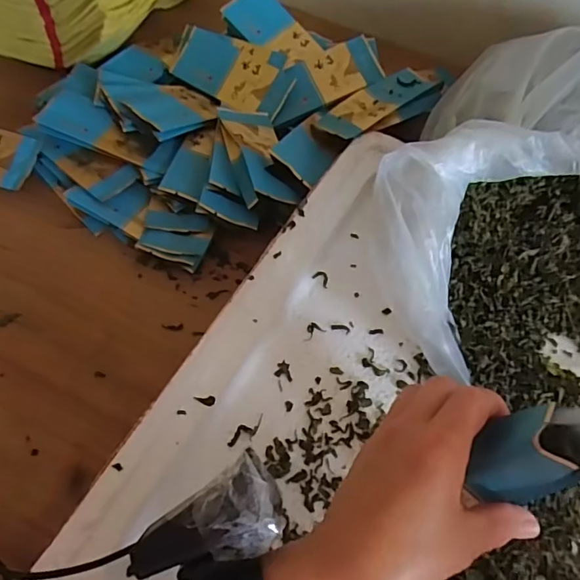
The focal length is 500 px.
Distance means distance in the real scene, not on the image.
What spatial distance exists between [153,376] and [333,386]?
14.1 cm

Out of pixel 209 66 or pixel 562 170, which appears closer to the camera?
pixel 562 170

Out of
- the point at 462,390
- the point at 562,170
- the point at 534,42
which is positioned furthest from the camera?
the point at 534,42

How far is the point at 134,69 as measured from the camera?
550 millimetres

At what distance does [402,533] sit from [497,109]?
0.309m

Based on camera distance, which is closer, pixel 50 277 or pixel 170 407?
pixel 170 407

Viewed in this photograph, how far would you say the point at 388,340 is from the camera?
40.0cm

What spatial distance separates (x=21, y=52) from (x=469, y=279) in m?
0.543

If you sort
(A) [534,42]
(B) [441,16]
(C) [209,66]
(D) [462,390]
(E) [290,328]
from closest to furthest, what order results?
(D) [462,390] → (E) [290,328] → (A) [534,42] → (C) [209,66] → (B) [441,16]

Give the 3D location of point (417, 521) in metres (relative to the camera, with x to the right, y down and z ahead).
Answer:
(0.059, 0.107, 0.233)

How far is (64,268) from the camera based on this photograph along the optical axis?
0.440 m

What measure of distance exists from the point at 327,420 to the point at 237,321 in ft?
0.317

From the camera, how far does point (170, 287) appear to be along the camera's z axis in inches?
17.09

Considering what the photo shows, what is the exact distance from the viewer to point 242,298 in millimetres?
377

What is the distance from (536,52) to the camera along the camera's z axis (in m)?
0.426

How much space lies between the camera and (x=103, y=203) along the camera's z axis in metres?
0.450

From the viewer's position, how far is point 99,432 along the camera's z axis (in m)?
0.373

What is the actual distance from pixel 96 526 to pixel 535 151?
1.180 ft

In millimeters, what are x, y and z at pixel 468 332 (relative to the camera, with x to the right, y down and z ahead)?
(129, 31, 365)

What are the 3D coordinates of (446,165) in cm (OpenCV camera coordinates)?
(10.6, -8.5, 34.1)

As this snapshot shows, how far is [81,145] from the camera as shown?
0.466 metres

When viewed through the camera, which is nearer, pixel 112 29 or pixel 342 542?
pixel 342 542

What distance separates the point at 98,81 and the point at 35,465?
365 mm
